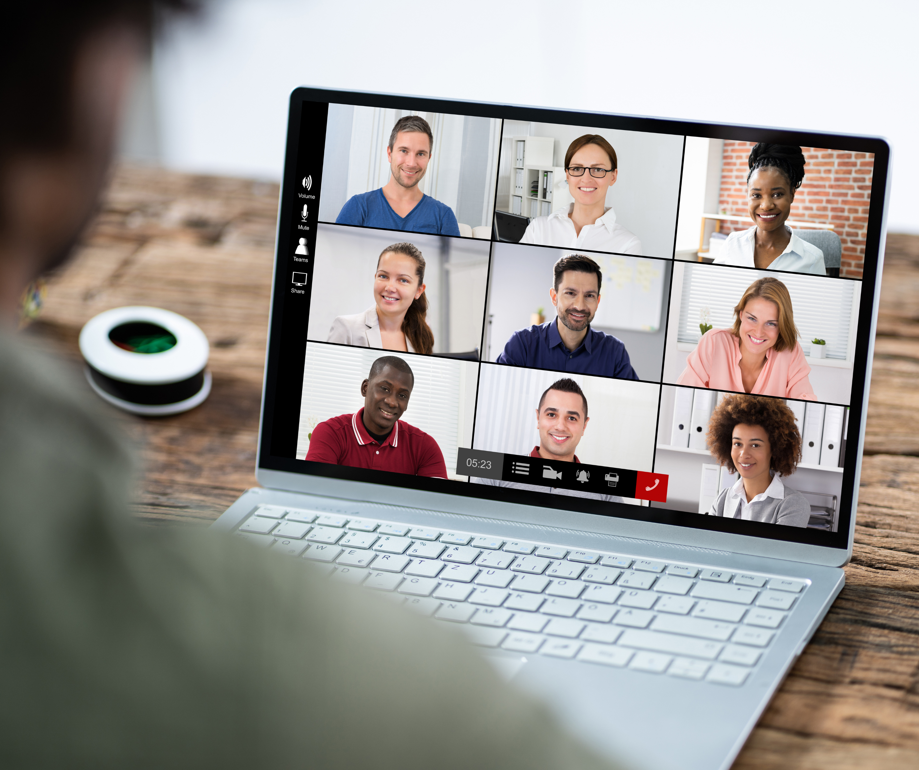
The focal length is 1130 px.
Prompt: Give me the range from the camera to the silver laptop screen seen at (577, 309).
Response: 64 centimeters

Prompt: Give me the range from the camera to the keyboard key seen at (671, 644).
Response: 55 centimeters

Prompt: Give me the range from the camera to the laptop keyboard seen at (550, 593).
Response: 59 centimeters

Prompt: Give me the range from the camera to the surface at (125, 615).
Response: 31 centimeters

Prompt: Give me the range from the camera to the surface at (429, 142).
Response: 66 centimeters

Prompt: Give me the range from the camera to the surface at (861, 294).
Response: 61 centimeters

